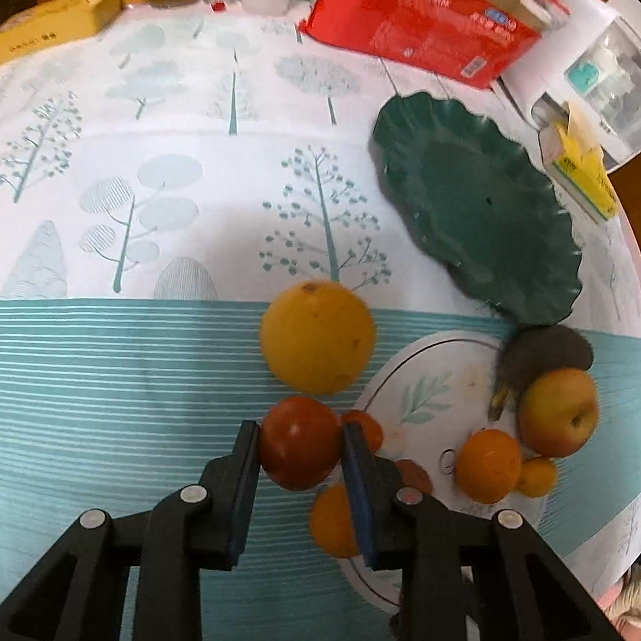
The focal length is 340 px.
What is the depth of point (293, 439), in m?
0.108
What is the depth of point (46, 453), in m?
0.140
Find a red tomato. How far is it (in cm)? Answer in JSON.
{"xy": [300, 442], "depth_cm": 10.8}
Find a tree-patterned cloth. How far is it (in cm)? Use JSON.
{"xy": [77, 194], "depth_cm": 17.2}
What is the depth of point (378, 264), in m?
0.208
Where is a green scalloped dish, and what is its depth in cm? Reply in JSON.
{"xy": [478, 206], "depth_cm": 24.1}
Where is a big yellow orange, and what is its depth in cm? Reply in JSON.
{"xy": [316, 336], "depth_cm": 13.9}
